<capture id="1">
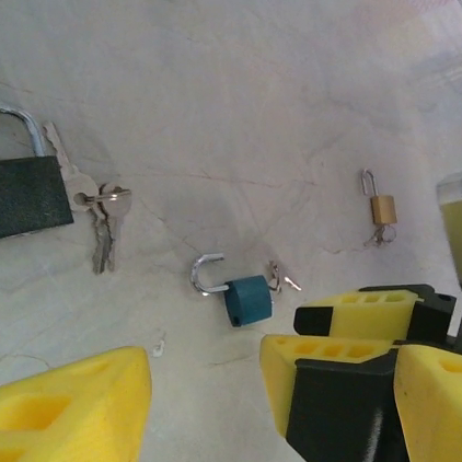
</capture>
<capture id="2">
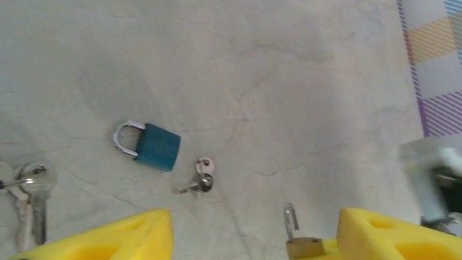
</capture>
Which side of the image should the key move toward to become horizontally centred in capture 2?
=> right
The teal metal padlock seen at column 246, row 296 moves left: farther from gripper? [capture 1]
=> Yes.
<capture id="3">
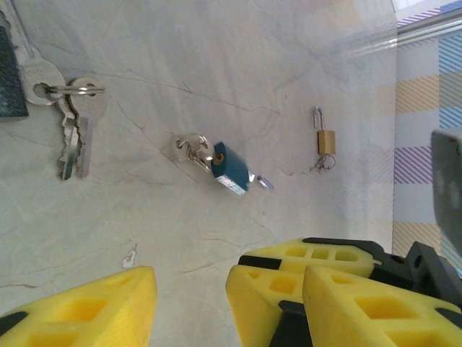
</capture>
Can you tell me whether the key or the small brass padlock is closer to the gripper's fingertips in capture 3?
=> key
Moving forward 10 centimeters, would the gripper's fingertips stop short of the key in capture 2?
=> No.
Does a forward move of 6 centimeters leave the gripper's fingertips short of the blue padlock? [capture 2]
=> Yes.
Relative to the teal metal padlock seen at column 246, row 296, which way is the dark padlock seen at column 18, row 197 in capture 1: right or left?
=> left
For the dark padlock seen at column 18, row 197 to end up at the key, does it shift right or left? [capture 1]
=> right
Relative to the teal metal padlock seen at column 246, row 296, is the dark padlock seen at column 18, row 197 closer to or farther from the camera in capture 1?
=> closer
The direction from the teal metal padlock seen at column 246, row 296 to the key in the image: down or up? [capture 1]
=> up
